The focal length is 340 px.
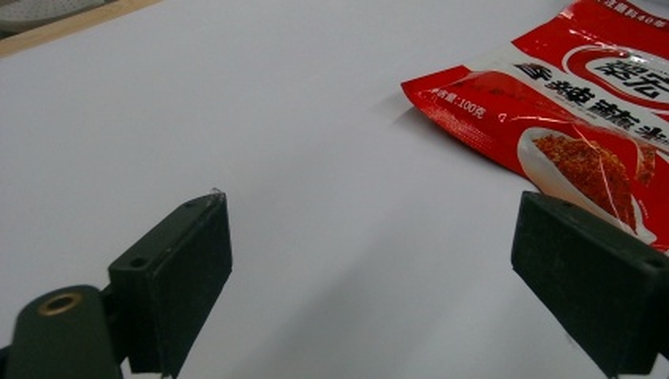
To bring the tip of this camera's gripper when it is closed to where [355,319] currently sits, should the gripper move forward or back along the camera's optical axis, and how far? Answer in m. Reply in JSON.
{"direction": "forward", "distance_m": 0.032}

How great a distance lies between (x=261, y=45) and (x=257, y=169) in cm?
13.3

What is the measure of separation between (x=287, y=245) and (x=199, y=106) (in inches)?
5.04

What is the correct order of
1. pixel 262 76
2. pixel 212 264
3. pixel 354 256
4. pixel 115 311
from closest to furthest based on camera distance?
pixel 115 311 → pixel 212 264 → pixel 354 256 → pixel 262 76

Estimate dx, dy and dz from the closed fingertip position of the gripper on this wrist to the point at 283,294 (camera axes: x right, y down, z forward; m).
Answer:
(-0.033, 0.040, 0.040)

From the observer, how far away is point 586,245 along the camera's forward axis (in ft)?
0.237

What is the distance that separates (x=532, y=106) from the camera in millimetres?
183

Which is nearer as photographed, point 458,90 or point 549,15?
point 458,90

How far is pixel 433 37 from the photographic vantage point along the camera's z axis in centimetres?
27.6

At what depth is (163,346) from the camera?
0.066 meters

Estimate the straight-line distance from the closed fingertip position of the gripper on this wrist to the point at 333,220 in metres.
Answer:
0.064

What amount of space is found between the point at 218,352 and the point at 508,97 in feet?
0.637

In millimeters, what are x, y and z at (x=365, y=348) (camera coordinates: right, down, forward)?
(12, 65, 139)

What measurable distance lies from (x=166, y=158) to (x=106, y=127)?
5.8cm

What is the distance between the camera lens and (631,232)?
0.146m

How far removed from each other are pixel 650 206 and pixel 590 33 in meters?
0.180

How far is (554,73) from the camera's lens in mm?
237

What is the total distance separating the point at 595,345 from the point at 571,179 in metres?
0.119

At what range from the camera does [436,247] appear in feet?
0.540

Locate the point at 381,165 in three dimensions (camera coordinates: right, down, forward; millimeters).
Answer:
(26, -14, 197)

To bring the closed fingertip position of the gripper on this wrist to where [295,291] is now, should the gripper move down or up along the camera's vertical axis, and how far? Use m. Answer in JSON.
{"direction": "down", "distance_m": 0.039}

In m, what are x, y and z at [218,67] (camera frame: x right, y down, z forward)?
(-0.089, -0.094, 0.262)

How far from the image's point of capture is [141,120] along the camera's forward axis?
0.228 m

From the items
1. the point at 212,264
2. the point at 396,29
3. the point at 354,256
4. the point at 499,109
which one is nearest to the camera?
the point at 212,264

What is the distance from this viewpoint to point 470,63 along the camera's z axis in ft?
0.806

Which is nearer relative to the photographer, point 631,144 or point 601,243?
point 601,243

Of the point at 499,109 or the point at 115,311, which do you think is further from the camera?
the point at 499,109
